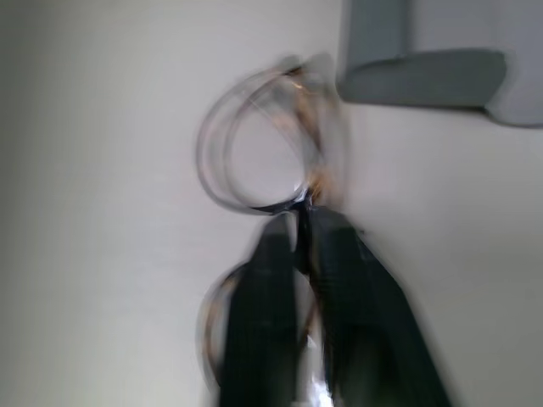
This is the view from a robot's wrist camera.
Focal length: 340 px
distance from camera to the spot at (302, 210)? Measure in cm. I'd estimate 10.0 cm.
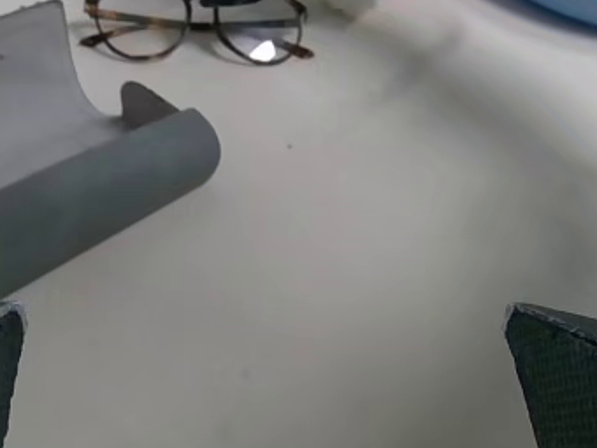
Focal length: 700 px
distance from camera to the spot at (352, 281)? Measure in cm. I'd estimate 26.5 cm.
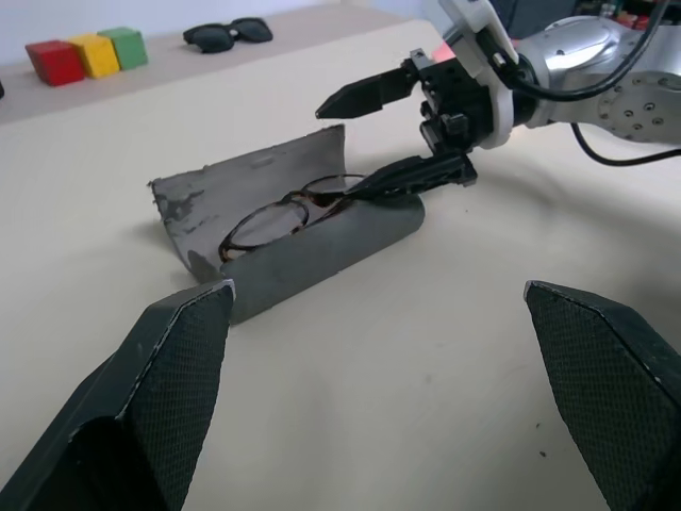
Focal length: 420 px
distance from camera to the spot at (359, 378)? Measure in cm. I'd estimate 20.8 cm.
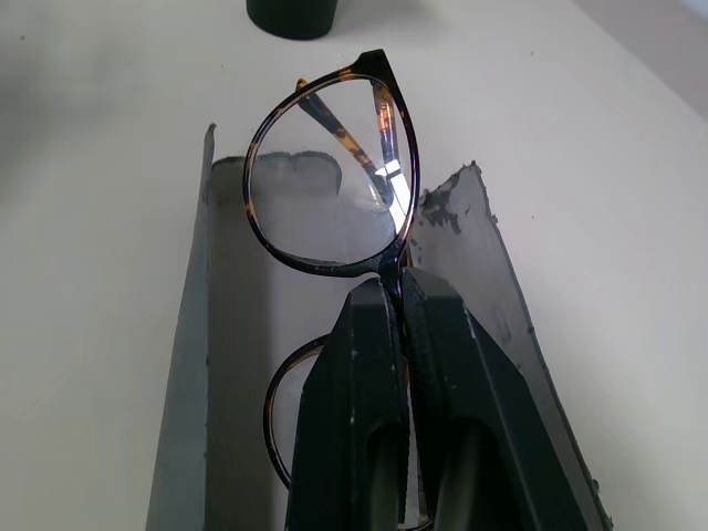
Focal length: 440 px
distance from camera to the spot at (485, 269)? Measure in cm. I'd estimate 18.4 cm.
